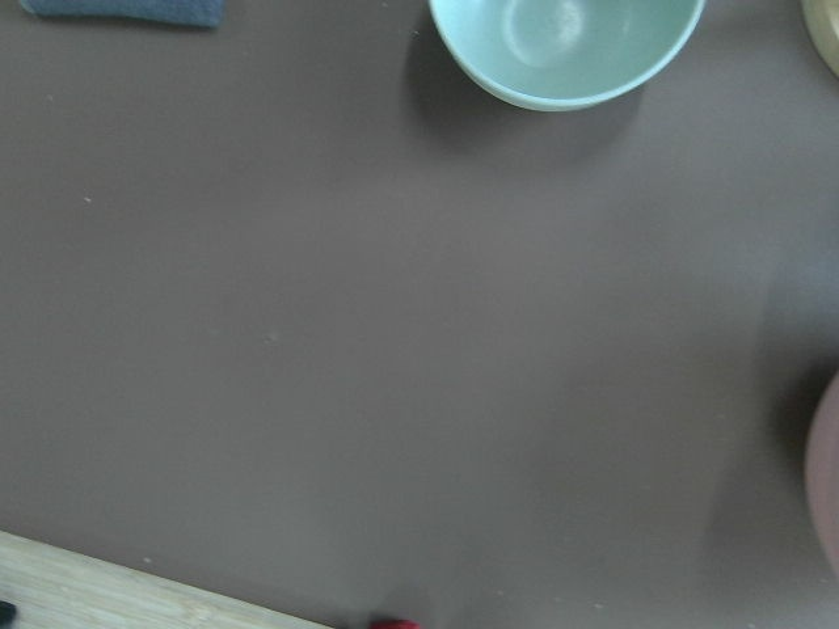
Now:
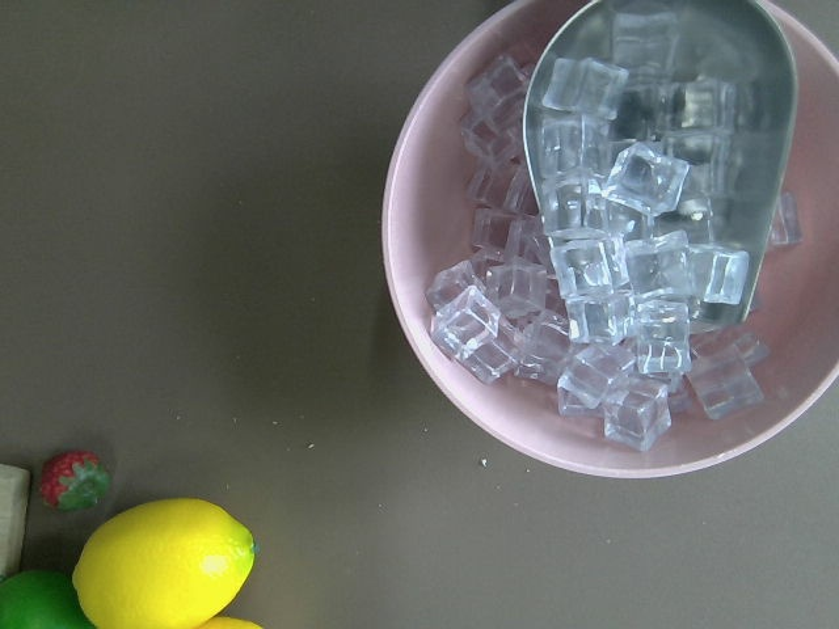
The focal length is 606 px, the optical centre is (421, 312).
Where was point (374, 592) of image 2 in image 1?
out of view
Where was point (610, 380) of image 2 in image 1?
out of view
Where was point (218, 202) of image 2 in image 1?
[566, 388]
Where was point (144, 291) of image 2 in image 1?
[485, 469]
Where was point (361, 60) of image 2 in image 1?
[721, 261]
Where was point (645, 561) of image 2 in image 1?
out of view
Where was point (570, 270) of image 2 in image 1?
out of view
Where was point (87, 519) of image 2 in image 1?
out of view
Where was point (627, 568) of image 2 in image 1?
out of view
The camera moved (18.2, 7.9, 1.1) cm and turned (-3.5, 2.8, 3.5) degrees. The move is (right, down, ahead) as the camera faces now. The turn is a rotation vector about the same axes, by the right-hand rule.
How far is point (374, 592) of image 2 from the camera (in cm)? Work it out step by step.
Same point in image 1: out of view, so can't triangulate
Estimated depth: about 35.3 cm
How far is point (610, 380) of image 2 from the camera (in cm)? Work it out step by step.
Same point in image 1: out of view, so can't triangulate
Estimated depth: about 26.3 cm
